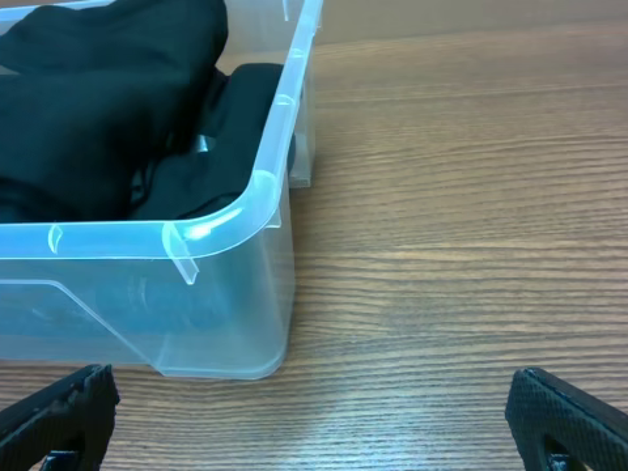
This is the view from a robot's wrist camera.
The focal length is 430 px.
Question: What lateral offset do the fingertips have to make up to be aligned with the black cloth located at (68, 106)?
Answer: Left: 11.7 centimeters.

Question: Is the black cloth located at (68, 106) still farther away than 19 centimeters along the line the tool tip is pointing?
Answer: No.

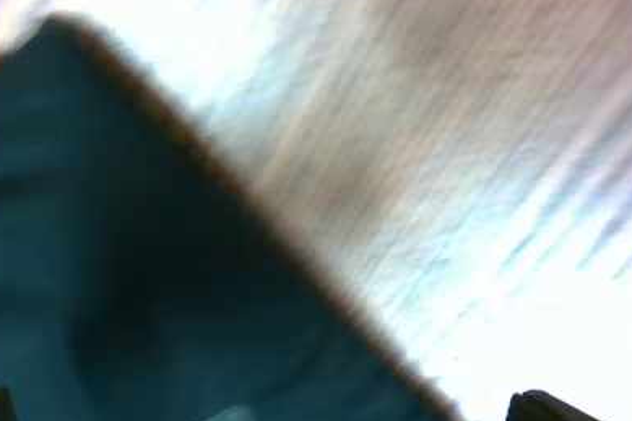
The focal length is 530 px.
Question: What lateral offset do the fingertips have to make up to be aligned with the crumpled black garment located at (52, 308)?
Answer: Left: 6.2 centimeters.

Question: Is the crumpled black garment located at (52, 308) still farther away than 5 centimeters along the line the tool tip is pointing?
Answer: Yes.

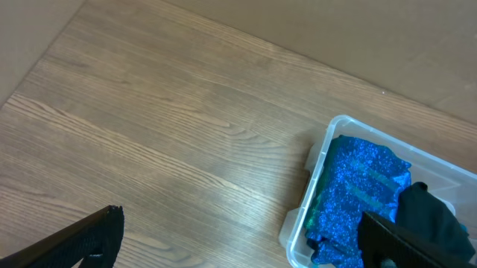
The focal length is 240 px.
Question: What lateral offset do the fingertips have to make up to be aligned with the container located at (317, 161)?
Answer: Right: 13.6 centimeters.

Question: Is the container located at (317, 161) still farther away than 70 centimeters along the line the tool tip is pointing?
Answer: No.

